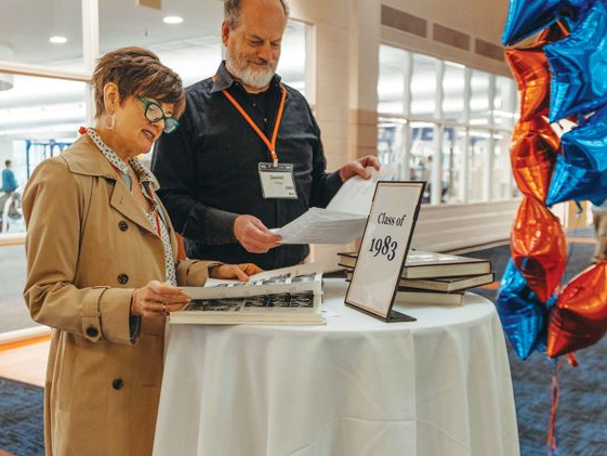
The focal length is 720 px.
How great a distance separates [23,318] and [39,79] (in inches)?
76.7

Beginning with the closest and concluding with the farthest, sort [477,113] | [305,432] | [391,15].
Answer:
1. [305,432]
2. [391,15]
3. [477,113]

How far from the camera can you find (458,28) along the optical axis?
11.6 m

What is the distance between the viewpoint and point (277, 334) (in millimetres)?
1277

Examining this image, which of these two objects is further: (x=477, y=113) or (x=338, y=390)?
(x=477, y=113)

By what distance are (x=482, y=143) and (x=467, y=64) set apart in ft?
6.37

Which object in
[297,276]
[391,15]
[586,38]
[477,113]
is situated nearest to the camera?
[297,276]

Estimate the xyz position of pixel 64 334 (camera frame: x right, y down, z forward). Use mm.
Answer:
(-513, 227, 1511)

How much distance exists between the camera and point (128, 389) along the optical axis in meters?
1.48

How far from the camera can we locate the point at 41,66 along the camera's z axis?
5377mm

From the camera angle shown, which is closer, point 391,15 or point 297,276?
point 297,276

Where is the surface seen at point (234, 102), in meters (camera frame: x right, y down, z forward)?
(-0.20, -0.36, 2.07)

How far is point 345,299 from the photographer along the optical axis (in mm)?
1536

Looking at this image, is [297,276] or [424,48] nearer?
[297,276]

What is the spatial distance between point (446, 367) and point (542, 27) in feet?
5.09

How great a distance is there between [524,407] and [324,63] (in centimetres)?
515

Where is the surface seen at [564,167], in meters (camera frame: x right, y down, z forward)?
(0.85, -0.20, 2.43)

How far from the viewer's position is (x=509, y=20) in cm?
255

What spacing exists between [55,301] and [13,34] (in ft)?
15.5

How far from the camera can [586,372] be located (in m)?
4.63

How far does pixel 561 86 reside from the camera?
2381 millimetres

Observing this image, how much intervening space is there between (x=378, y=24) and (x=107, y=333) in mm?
8271

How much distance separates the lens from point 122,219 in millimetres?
1494
